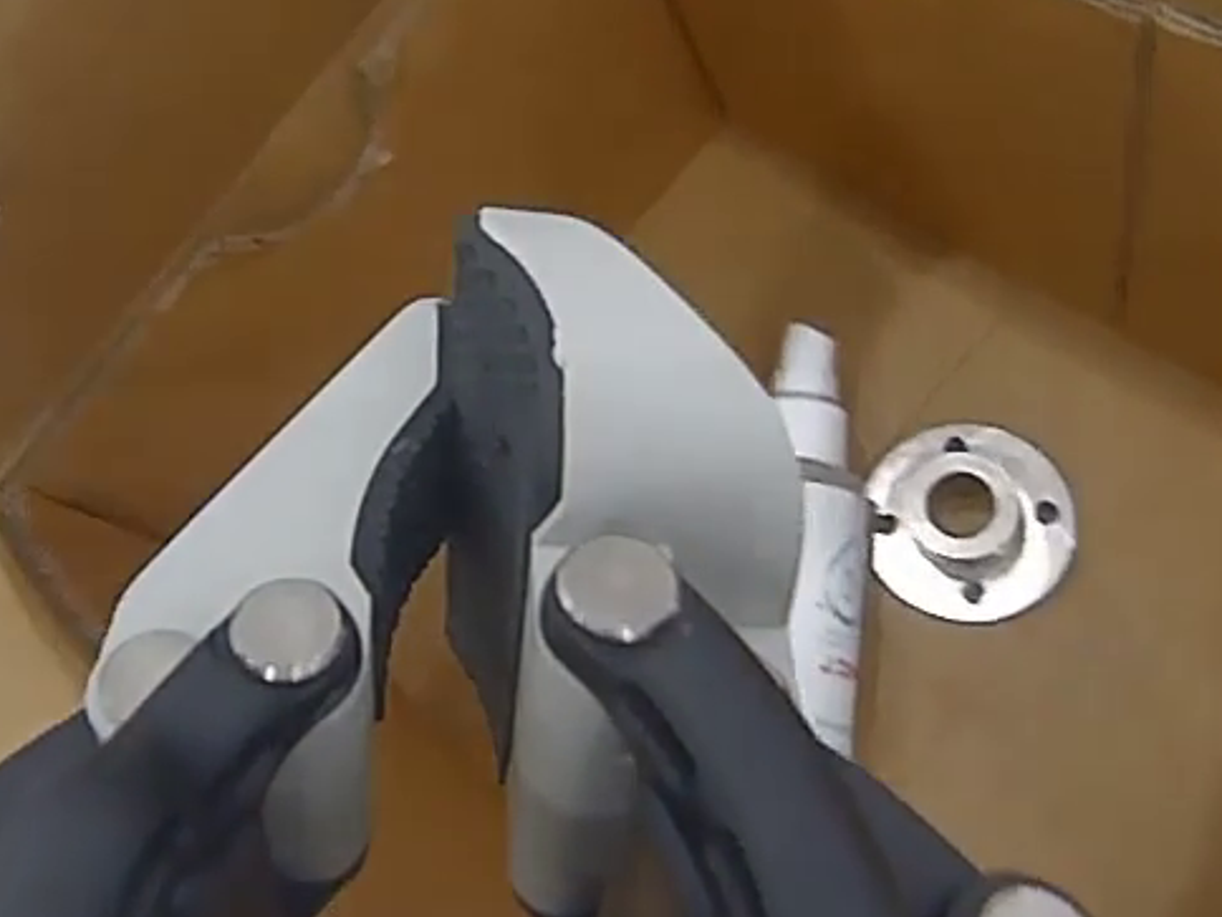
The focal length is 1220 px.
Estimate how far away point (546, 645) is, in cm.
8.6
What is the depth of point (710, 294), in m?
0.399
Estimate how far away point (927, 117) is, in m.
0.310
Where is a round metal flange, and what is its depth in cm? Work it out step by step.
Position in the image: (973, 524)
Opposite edges: (963, 422), (979, 624)
Size in the image = sqrt((979 - 963)**2 + (624 - 422)**2) = 203 px
Actual size ~ 5.6 cm
Distance = focal length * actual size / size in the image = 1220 * 5.6 / 203 = 33.7 cm
